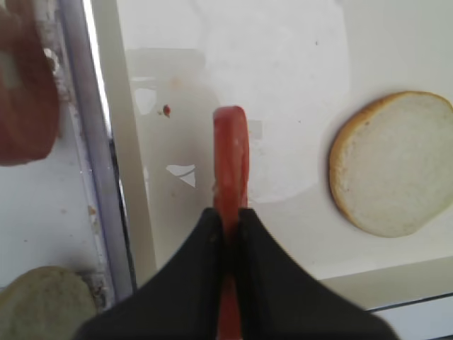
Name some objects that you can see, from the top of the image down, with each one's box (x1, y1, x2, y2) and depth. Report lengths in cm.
1. reddish brown meat: [0, 0, 59, 166], 14.2 cm
2. round bread slice: [329, 91, 453, 237], 20.1 cm
3. reddish brown meat: [214, 106, 249, 340], 10.2 cm
4. round bread slice: [0, 266, 96, 340], 15.7 cm

